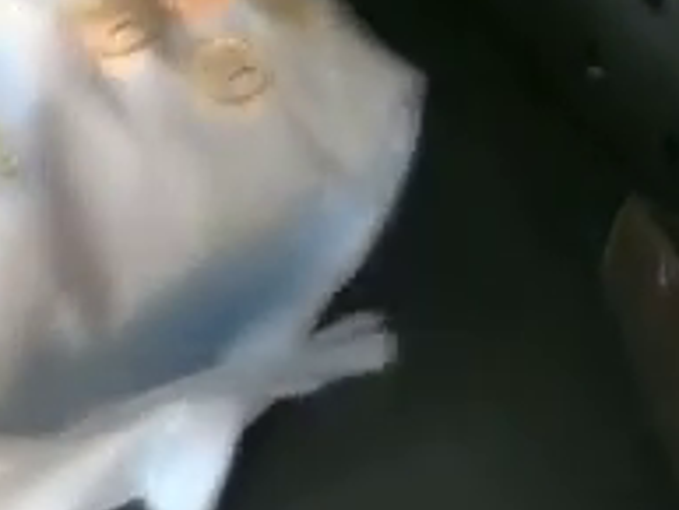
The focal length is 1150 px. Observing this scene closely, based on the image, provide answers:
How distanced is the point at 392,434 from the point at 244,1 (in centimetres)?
11.7

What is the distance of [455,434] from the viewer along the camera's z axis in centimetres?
23.6

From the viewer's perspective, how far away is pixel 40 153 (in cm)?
12.4

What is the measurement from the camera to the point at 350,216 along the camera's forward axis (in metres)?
0.14

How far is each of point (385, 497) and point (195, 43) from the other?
12.0cm

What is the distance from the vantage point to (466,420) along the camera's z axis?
0.24m

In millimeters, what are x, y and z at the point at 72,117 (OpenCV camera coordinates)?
(-30, -15, 127)

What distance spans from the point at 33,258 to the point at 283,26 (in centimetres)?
4.1

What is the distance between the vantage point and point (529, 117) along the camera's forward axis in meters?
0.27

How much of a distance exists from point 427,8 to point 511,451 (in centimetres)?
10.1

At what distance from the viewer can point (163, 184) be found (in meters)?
0.13

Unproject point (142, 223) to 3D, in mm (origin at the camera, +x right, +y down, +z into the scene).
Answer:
(-21, -3, 124)

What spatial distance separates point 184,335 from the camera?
0.13 meters

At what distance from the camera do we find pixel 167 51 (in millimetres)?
131

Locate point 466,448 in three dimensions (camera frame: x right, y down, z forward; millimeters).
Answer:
(23, 38, 236)

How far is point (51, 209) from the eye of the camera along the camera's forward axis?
0.395 feet
